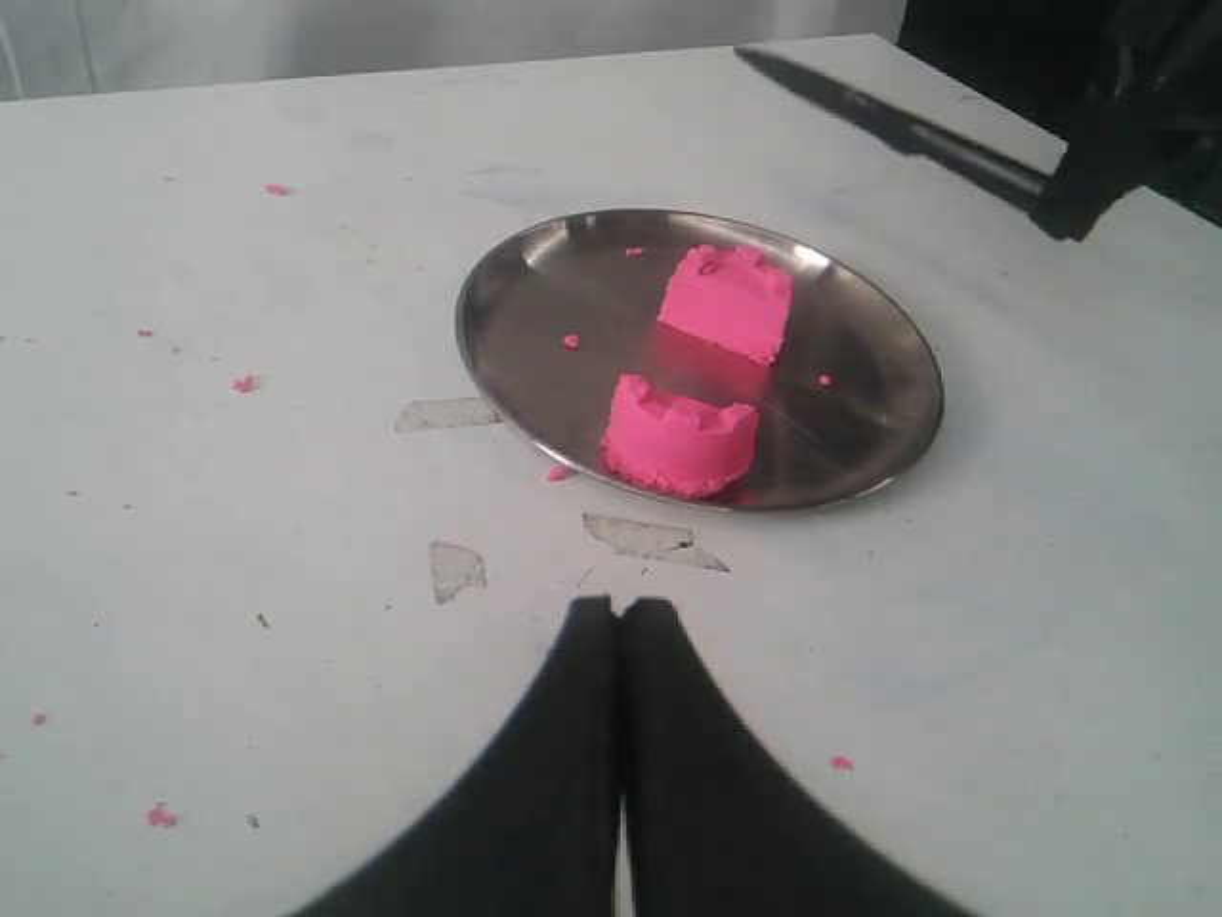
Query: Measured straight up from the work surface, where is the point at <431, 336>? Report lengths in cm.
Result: 0.0 centimeters
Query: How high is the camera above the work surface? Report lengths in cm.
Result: 29.7 centimeters
